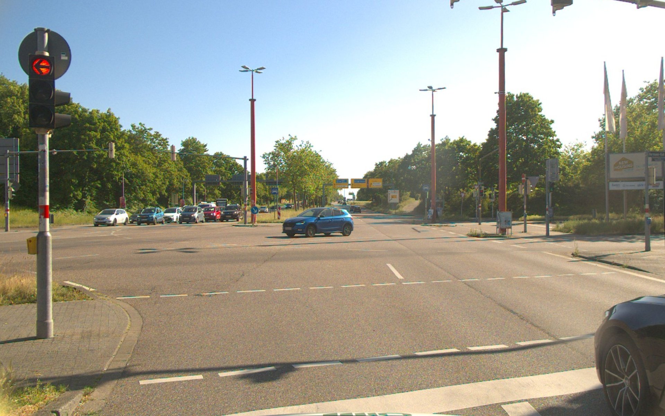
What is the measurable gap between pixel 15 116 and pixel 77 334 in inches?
3154

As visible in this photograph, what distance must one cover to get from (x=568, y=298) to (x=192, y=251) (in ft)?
42.4

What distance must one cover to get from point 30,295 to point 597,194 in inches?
2693

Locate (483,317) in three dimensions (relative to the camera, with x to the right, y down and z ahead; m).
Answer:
(2.10, 1.54, 8.05)

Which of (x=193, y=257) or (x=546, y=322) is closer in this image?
(x=546, y=322)

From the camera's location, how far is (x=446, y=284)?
11390 millimetres

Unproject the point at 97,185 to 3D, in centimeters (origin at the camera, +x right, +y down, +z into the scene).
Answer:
(-2920, -224, 6805)

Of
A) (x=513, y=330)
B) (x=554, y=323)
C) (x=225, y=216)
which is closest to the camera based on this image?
(x=513, y=330)

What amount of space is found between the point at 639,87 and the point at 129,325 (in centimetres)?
4028

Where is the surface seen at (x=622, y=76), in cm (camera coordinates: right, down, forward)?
(1900, -816, 3740)

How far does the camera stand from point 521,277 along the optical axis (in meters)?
12.7

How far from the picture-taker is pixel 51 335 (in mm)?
6593

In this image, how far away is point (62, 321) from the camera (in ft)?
25.1

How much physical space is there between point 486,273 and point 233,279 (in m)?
5.99

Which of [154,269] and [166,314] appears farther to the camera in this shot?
[154,269]

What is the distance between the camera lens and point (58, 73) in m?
6.69

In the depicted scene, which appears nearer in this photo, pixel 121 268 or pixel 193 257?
pixel 121 268

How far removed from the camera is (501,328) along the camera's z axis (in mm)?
7316

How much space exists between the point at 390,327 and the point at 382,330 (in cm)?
20

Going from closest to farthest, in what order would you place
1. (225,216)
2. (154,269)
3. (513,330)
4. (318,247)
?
(513,330), (154,269), (318,247), (225,216)

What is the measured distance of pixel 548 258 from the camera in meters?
17.2

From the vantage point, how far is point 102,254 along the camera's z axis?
17.9 m

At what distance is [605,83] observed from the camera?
1382 inches
